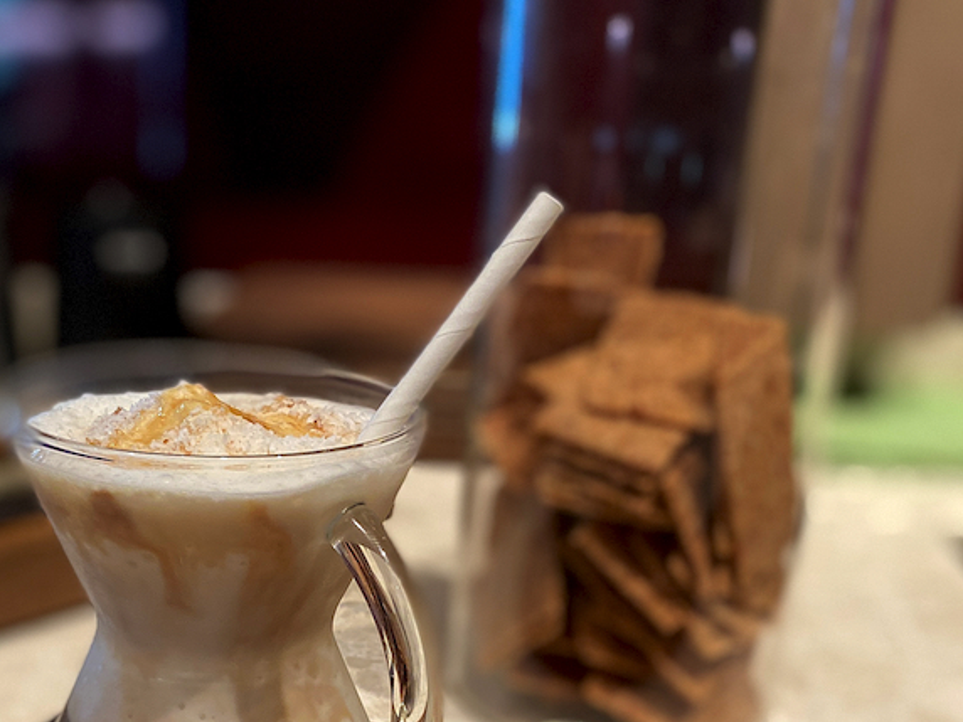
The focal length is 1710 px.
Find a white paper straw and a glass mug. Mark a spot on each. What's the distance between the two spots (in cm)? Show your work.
White paper straw: pixel (465, 313), depth ≈ 31.9 cm
Glass mug: pixel (223, 655), depth ≈ 33.5 cm
Gap across the image ≈ 7.9 cm
Depth gap = 33.5 - 31.9 = 1.6 cm
Straight-line distance = sqrt(gap across the image^2 + depth gap^2) = sqrt(7.9^2 + 1.6^2) = 8.1 cm
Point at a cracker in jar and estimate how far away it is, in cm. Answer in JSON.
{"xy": [758, 463], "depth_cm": 42.1}
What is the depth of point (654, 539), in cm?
42.0
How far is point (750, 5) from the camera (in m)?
0.45
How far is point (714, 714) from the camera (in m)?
0.45
